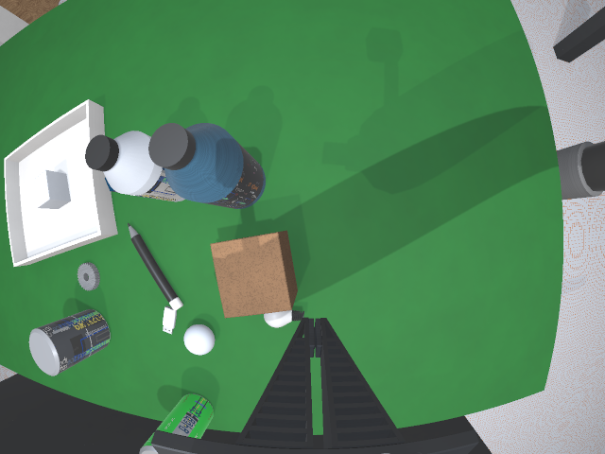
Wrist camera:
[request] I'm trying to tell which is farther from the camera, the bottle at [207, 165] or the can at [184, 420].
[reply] can
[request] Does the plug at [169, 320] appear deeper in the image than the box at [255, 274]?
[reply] Yes.
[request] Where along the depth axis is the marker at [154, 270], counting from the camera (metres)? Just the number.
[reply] 0.348
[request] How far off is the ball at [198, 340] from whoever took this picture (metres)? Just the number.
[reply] 0.322
